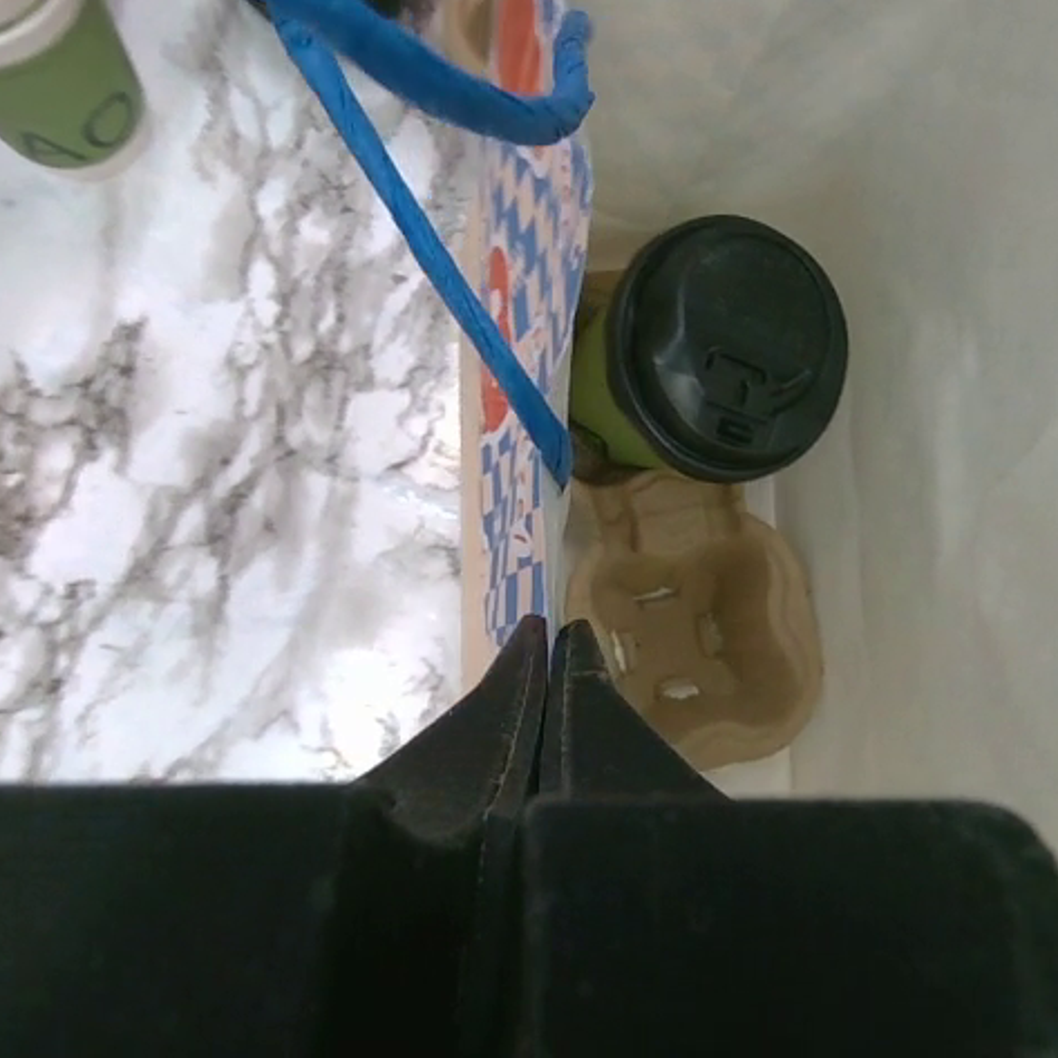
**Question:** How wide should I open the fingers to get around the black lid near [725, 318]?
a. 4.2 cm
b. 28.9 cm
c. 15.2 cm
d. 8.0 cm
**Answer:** d

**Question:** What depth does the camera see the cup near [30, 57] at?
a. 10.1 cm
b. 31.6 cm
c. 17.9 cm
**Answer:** b

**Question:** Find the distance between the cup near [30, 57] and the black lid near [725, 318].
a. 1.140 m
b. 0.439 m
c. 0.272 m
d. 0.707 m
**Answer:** c

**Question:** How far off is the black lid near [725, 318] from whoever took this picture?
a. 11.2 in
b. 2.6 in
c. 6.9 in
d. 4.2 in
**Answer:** a

